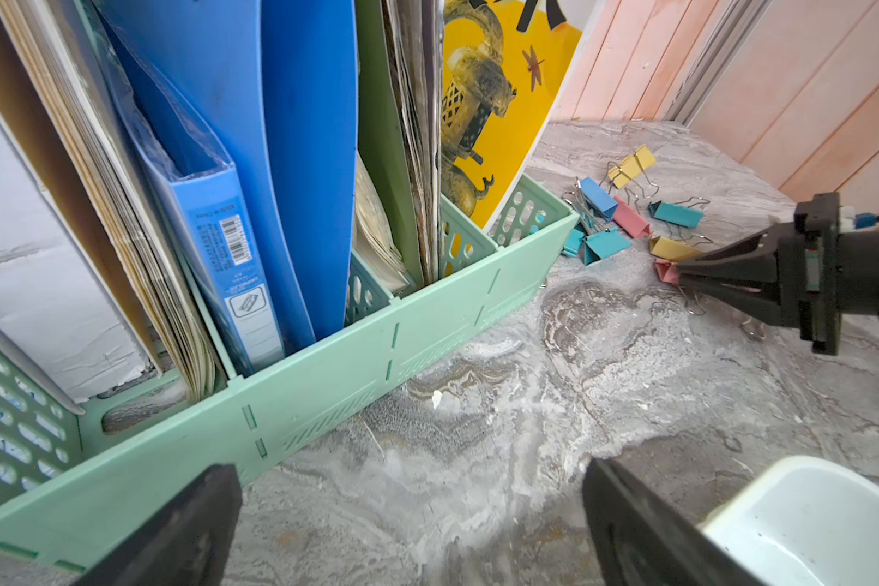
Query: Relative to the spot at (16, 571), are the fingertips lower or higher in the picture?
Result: The fingertips are higher in the picture.
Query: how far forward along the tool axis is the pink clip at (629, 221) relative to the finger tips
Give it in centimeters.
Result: Around 32 cm forward.
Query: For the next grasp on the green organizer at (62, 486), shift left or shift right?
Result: Confirmed: left.
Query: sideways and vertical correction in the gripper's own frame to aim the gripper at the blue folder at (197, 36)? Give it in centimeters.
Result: The gripper should go 7 cm left and 10 cm up.
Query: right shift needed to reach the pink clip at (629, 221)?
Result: Yep.
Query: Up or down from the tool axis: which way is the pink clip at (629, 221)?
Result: In the gripper frame, pointing straight at the pink clip at (629, 221) requires the gripper to move down.
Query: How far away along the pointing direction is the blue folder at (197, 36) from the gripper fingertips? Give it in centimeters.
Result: 7 cm along the approach axis.
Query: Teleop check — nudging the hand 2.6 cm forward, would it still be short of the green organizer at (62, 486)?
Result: Nope.
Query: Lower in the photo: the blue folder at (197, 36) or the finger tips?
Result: The finger tips are lower in the photo.
